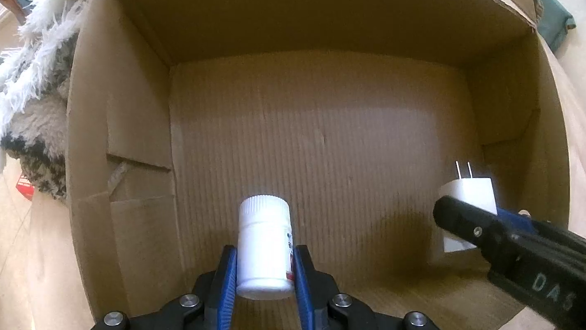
(1) The charger is the destination. Which way should the white plastic bottle be pushed: left or right?
Solution: right
(2) For the charger, the stationary target, which direction must the open cardboard box at <322, 135> be moved horizontally in the image?
Solution: right
(3) Does the white plastic bottle measure under 4.7 centimetres across? (yes/no)
Solution: yes
(4) Is the charger at a smaller or larger distance from the camera than the open cardboard box at <322, 135>? Say closer or farther.
Solution: closer
(5) To reach the open cardboard box at <322, 135> in this image, which way should the charger go vertically?
Solution: up
(6) Depth check: is the white plastic bottle closer to or farther from the camera than the open cardboard box at <322, 135> is? Answer closer or farther.
Solution: closer
